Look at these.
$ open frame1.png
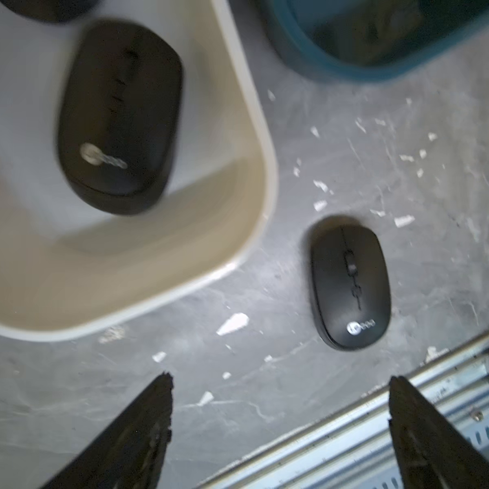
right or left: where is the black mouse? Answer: left
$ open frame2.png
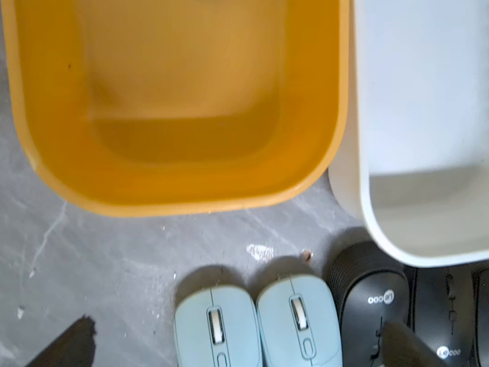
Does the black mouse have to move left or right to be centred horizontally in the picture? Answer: left
